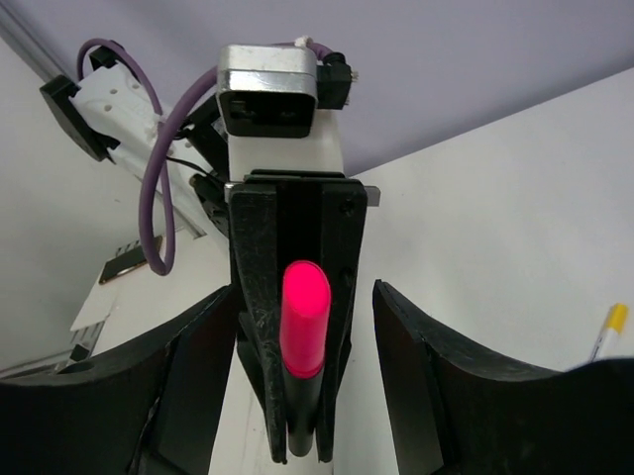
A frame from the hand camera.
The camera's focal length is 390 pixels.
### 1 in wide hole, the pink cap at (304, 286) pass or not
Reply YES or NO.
YES

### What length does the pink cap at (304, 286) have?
1.7 in

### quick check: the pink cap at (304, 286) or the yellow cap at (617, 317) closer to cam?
The pink cap

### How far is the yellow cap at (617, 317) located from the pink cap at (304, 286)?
15.0 in

